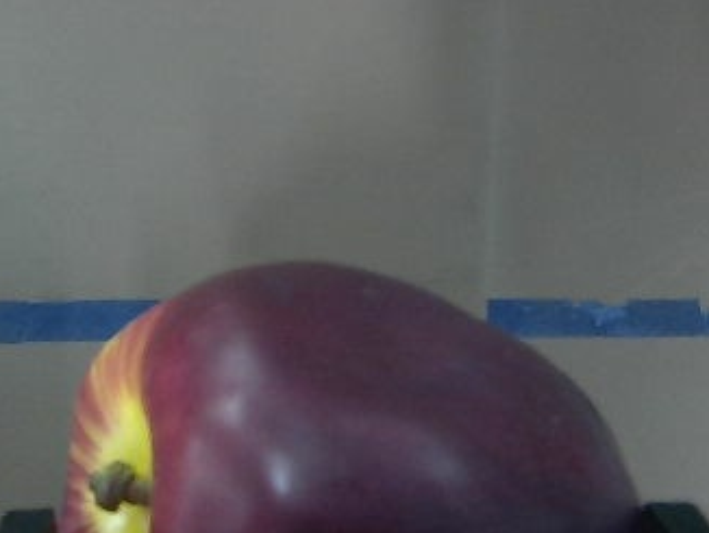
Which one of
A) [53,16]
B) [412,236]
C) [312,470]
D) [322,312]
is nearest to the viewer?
[312,470]

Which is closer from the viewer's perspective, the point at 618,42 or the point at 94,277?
the point at 94,277

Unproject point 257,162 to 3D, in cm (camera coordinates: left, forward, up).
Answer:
(2.3, 24.3, 2.5)

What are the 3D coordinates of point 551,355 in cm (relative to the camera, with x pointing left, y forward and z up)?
(-5.0, 26.9, -2.3)

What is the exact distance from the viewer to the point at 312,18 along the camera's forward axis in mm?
241

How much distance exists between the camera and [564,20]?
0.842ft

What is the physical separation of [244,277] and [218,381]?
30 millimetres

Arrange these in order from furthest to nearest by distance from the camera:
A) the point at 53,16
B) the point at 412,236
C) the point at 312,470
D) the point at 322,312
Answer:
1. the point at 412,236
2. the point at 53,16
3. the point at 322,312
4. the point at 312,470

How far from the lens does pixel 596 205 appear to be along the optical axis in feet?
0.87

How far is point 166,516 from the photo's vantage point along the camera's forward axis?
0.15m

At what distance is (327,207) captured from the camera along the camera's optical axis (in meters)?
0.25

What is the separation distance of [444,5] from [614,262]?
8.0cm

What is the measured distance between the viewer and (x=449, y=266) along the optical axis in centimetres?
25.8

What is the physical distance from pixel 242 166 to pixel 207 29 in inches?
1.34

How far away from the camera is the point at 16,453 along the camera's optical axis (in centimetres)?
23.9

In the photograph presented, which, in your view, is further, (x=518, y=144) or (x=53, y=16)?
(x=518, y=144)

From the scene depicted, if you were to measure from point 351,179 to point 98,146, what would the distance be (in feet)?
0.20

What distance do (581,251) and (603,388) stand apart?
0.04m

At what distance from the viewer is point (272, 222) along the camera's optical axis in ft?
0.81

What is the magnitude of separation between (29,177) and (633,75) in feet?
0.51

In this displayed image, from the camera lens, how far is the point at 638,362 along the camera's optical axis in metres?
0.28

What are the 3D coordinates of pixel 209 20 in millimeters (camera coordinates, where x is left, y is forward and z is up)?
(34, 235, 59)

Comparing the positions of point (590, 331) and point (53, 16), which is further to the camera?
point (590, 331)
